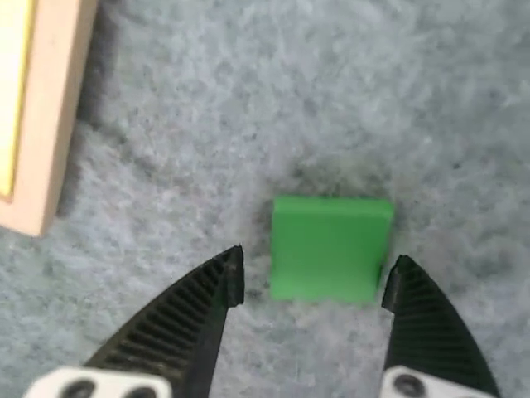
Which direction, left or right from the camera's perspective, does the yellow triangle located at x=19, y=16 travel if someone pushes it directly away from the green square located at x=330, y=240?
left
If the picture were rotated 90 degrees to the left, would the green square located at x=330, y=240 sit below or above the yellow triangle located at x=19, y=16?
above
